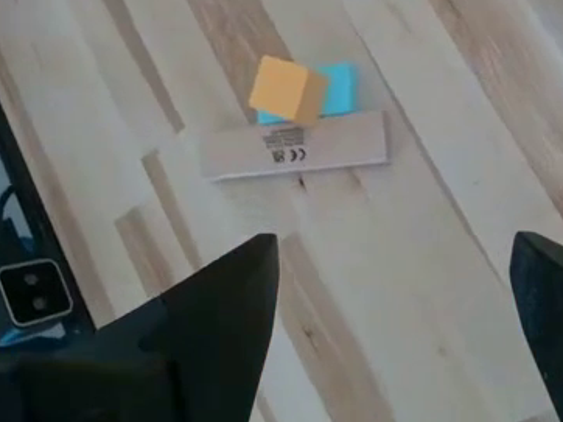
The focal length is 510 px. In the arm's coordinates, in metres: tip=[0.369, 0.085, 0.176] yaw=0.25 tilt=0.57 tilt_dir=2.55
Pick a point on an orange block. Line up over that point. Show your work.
Orange block: at (280, 87)
Spot straight below the gripper: (496, 220)
Gap right in the image ≈ -0.106 m
Gap up in the image ≈ 0.071 m
Image right, in the arm's axes = (cos(yaw), sin(yaw)) = (cos(0.25), sin(0.25)) = (0.969, 0.247)
Image up, in the arm's axes = (-sin(yaw), cos(yaw)) = (-0.247, 0.969)
Move = gap right × image right + gap up × image up = -0.106 × (0.969, 0.247) + 0.071 × (-0.247, 0.969) = (-0.120, 0.043) m
New position = tip + move = (0.369, 0.085) + (-0.120, 0.043) = (0.249, 0.128) m
Distance to move = √((-0.120)² + 0.043²) = 0.127 m
Lined up already (within 0.02 m)? 0.127 ≥ 0.02, so no
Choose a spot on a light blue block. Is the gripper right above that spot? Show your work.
Light blue block: at (336, 89)
Spot straight below the gripper: (496, 220)
Gap right in the image ≈ -0.087 m
Gap up in the image ≈ 0.075 m
Image right, in the arm's axes = (cos(yaw), sin(yaw)) = (cos(0.25), sin(0.25)) = (0.969, 0.247)
Image up, in the arm's axes = (-sin(yaw), cos(yaw)) = (-0.247, 0.969)
Move = gap right × image right + gap up × image up = -0.087 × (0.969, 0.247) + 0.075 × (-0.247, 0.969) = (-0.103, 0.051) m
New position = tip + move = (0.369, 0.085) + (-0.103, 0.051) = (0.266, 0.136) m
Distance to move = √((-0.103)² + 0.051²) = 0.115 m
Lined up (within 0.02 m)? 0.115 ≥ 0.02, so no
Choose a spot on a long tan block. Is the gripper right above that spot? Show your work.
Long tan block: at (299, 147)
Spot straight below the gripper: (496, 220)
Gap right in the image ≈ -0.111 m
Gap up in the image ≈ 0.042 m
Image right, in the arm's axes = (cos(yaw), sin(yaw)) = (cos(0.25), sin(0.25)) = (0.969, 0.247)
Image up, in the arm's axes = (-sin(yaw), cos(yaw)) = (-0.247, 0.969)
Move = gap right × image right + gap up × image up = -0.111 × (0.969, 0.247) + 0.042 × (-0.247, 0.969) = (-0.118, 0.013) m
New position = tip + move = (0.369, 0.085) + (-0.118, 0.013) = (0.251, 0.098) m
Distance to move = √((-0.118)² + 0.013²) = 0.119 m
Lined up (within 0.02 m)? 0.119 ≥ 0.02, so no
